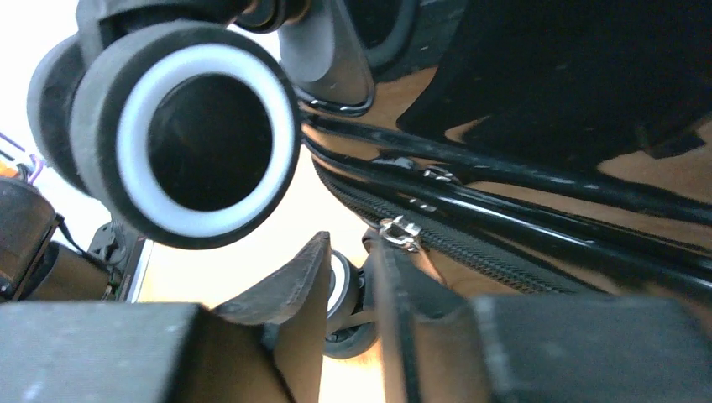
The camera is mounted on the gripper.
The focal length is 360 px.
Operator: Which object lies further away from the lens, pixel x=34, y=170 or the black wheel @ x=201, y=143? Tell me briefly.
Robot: Looks like pixel x=34, y=170.
